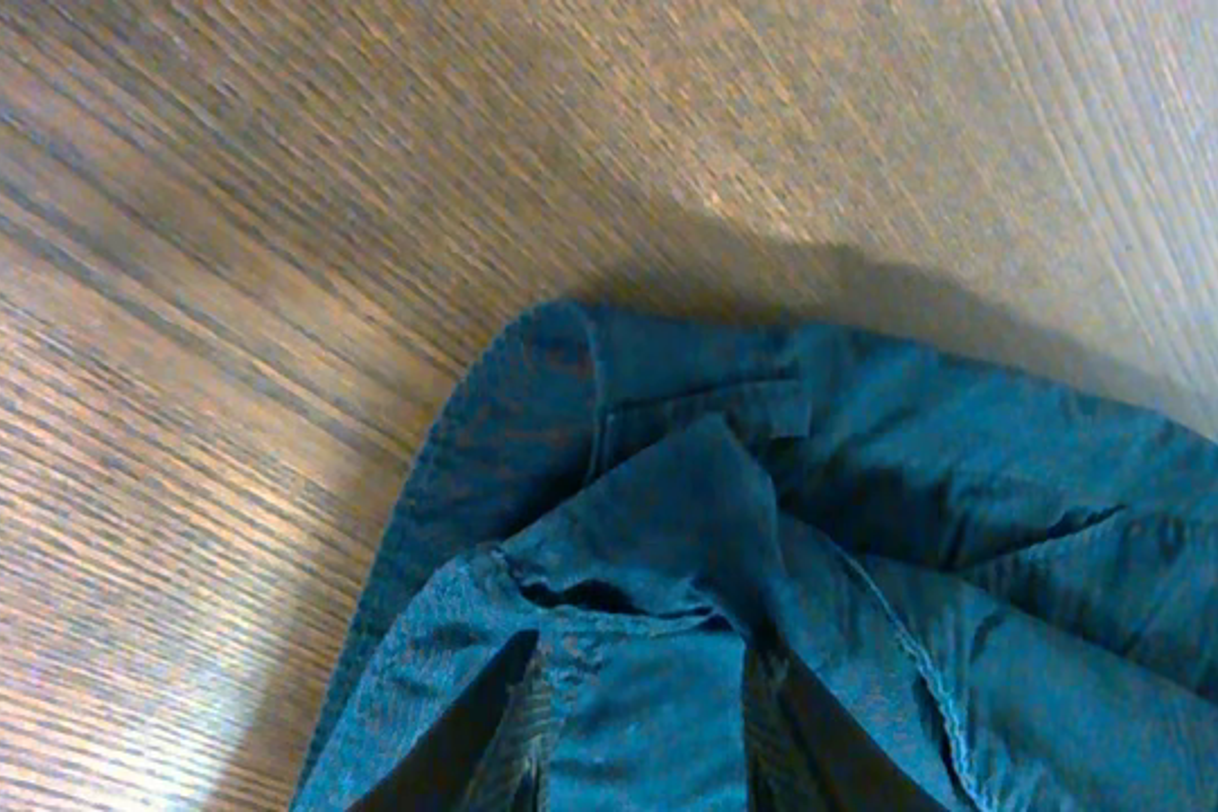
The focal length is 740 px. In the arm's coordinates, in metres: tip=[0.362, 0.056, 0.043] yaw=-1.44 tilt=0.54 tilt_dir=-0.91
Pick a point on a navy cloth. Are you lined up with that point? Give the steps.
Navy cloth: pixel (1068, 596)
Going straight down, the gripper lands at: (532, 548)
Gap right in the picture ≈ 0.182 m
Gap up in the picture ≈ -0.052 m
Picture right, in the arm's axes = (cos(yaw), sin(yaw)) = (cos(-1.44), sin(-1.44)) = (0.130, -0.991)
Picture up, in the arm's axes = (-sin(yaw), cos(yaw)) = (0.991, 0.130)
Move = gap right × picture right + gap up × picture up = 0.182 × (0.130, -0.991) + (-0.052) × (0.991, 0.130) = (-0.028, -0.187) m
Goal = tip + move = (0.362, 0.056) + (-0.028, -0.187) = (0.334, -0.131) m
Length of the move = √((-0.028)² + (-0.187)²) = 0.189 m
Lined up (within 0.02 m)? 0.189 ≥ 0.02, so no
